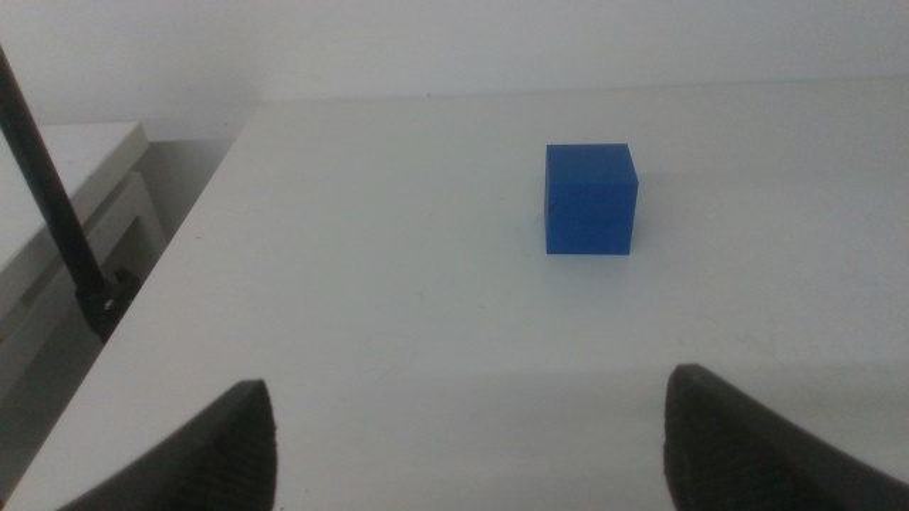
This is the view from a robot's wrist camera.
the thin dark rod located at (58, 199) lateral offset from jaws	Left by 0.249 m
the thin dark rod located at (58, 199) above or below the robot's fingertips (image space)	Above
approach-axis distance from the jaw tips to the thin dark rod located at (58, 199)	0.287 m
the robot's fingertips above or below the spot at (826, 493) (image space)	Above
